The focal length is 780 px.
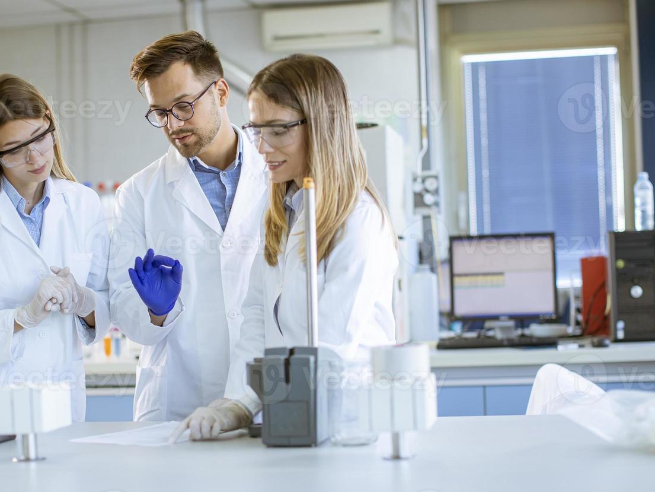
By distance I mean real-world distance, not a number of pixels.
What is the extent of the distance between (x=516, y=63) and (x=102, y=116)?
2894mm

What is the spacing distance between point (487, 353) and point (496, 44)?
286 cm

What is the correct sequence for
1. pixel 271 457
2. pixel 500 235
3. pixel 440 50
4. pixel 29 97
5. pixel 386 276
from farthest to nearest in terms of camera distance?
pixel 440 50, pixel 500 235, pixel 29 97, pixel 386 276, pixel 271 457

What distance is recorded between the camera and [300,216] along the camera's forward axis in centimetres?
154

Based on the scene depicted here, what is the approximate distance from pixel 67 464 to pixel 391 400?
474mm

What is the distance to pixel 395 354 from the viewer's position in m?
1.06

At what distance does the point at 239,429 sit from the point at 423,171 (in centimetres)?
294

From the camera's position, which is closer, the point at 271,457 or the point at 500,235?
the point at 271,457

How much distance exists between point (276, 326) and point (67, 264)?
25.3 inches

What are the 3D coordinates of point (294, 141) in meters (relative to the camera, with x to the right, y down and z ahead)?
(-0.07, -0.20, 1.54)

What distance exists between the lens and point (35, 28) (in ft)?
18.2

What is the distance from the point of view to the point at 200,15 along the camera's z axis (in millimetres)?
5131

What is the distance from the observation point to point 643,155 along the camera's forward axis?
495cm

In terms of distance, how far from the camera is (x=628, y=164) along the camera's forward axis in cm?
519

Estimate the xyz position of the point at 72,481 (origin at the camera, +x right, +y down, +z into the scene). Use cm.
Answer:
(-34, 31, 103)

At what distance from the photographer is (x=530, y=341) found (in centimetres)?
324

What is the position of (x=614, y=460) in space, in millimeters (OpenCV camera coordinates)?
(372, 278, 1020)

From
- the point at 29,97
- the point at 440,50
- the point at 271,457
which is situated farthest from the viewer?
the point at 440,50

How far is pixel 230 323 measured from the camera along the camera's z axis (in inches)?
75.8

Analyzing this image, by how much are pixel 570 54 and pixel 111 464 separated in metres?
4.92

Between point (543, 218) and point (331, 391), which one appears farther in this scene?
point (543, 218)

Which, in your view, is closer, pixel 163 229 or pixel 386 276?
pixel 386 276

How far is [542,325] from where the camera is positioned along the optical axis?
3.49 m
